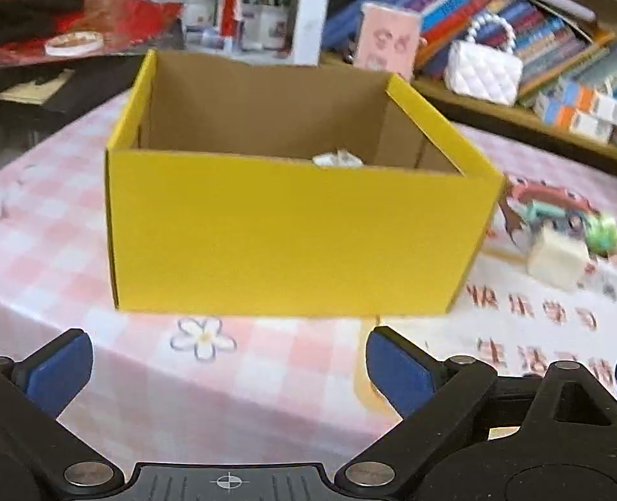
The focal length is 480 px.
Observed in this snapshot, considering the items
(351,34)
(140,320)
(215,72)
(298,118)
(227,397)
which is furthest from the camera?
(351,34)

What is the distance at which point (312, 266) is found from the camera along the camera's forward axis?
290 mm

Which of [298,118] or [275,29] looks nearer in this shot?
[298,118]

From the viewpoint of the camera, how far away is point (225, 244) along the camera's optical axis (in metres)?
0.271

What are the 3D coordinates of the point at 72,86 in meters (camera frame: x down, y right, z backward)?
(-0.211, -0.301, -0.540)

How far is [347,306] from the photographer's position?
1.042ft

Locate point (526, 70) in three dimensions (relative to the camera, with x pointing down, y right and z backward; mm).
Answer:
(-293, 381, -718)

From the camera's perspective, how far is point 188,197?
9.72 inches

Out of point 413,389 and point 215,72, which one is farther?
point 215,72

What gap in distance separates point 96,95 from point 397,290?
460 mm

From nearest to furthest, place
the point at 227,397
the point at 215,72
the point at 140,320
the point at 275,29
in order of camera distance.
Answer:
the point at 227,397 < the point at 140,320 < the point at 215,72 < the point at 275,29

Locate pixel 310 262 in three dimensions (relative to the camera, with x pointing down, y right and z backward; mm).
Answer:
(7, 1, -288)

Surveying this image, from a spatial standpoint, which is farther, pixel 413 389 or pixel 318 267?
pixel 318 267

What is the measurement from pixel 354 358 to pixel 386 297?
47mm

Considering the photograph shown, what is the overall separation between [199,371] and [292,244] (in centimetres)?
9.1

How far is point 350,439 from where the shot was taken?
0.851 ft

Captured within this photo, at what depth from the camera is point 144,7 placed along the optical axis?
2.306 feet

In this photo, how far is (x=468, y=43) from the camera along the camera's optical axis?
0.670 m

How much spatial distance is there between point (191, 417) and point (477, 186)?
8.67 inches

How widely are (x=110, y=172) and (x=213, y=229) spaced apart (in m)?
0.065

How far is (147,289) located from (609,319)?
39.7 centimetres

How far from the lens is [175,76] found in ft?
1.316

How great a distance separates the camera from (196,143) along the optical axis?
439 millimetres
